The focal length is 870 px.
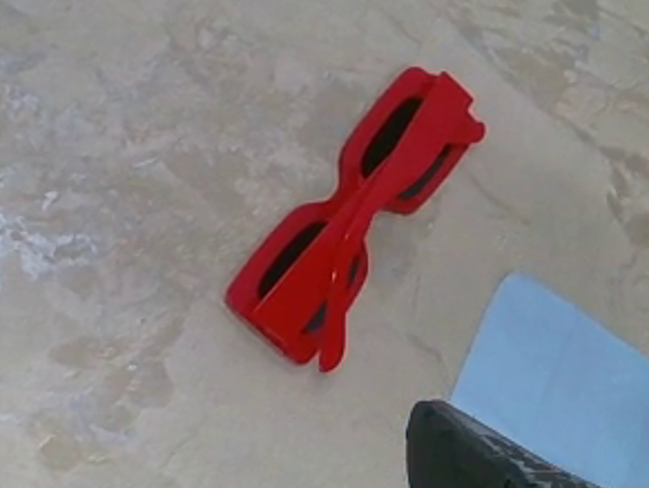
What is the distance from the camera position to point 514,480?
0.108 meters

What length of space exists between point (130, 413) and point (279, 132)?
0.445ft

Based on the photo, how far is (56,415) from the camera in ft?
1.018

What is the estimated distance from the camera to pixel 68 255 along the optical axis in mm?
326

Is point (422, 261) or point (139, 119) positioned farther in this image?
point (422, 261)

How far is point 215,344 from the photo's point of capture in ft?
1.123

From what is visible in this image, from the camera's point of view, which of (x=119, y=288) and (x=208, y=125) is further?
(x=208, y=125)

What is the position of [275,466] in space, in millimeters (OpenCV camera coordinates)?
(-20, 88, 341)

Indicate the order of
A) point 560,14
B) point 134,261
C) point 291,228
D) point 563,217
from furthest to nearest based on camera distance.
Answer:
1. point 560,14
2. point 563,217
3. point 291,228
4. point 134,261

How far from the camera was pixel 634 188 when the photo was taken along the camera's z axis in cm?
44.8

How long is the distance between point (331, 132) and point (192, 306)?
0.101 metres

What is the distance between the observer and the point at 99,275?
1.080 feet

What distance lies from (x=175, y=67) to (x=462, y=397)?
0.611 feet

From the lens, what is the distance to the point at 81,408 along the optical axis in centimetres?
31.5

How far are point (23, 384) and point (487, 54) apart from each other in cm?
26.5

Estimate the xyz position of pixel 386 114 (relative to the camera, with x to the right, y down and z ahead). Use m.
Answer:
(0.026, -0.056, 0.389)

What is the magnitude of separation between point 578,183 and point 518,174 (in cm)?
3.3

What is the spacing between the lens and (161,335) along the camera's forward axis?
1.096 ft

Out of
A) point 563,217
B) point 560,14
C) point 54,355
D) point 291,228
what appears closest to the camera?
point 54,355

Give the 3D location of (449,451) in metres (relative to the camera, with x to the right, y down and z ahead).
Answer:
(0.018, 0.030, 0.129)

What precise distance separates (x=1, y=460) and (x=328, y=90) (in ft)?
0.686

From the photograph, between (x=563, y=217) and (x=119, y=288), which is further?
(x=563, y=217)

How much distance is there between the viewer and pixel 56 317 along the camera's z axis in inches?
12.54
